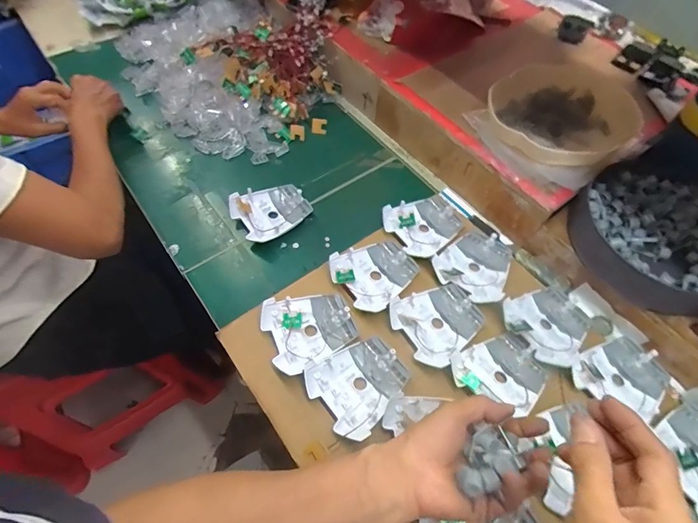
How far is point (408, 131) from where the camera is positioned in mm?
667

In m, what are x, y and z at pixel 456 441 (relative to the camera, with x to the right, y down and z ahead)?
(0.093, 0.156, 0.341)

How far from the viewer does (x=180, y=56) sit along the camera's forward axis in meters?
0.717

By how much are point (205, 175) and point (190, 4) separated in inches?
15.97

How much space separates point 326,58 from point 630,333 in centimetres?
63.6

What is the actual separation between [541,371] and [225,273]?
0.428 meters

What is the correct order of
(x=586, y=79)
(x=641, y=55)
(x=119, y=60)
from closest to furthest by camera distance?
(x=586, y=79) < (x=641, y=55) < (x=119, y=60)

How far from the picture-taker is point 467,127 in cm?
59.9

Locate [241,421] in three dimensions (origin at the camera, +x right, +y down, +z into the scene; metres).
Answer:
(-0.305, 0.456, 1.125)

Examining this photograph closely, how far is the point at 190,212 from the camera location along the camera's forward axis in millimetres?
611

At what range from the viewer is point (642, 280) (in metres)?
0.488

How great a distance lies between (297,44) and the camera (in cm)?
69.7

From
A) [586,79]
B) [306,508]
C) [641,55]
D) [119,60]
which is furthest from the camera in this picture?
[119,60]

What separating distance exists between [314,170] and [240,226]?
156 mm

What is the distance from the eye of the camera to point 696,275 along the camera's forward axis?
48.8 centimetres

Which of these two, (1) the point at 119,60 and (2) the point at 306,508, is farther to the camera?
(1) the point at 119,60

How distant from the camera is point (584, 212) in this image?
50.9 cm

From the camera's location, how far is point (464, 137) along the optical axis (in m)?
0.587

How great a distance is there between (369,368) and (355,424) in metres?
0.068

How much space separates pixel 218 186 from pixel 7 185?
260mm

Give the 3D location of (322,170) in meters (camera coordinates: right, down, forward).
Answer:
(-0.044, -0.153, 0.664)

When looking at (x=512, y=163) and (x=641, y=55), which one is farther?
(x=641, y=55)

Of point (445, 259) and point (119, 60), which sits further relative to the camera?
point (119, 60)
